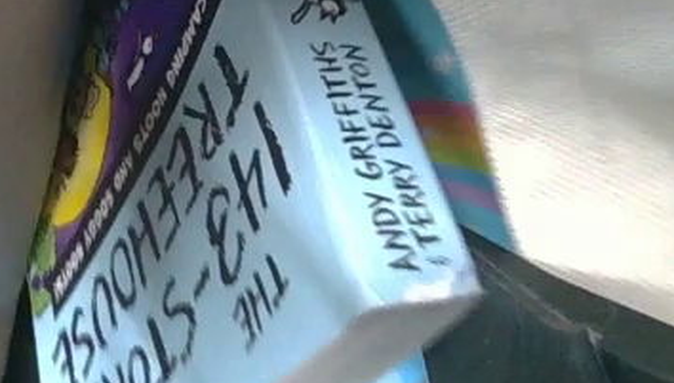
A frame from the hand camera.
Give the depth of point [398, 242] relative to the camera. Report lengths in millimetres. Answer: 119 millimetres.
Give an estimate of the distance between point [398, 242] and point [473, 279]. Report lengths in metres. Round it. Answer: 0.01 metres.
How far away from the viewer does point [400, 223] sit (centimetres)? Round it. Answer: 12 centimetres.
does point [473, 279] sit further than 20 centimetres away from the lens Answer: No.
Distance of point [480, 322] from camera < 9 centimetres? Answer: No.
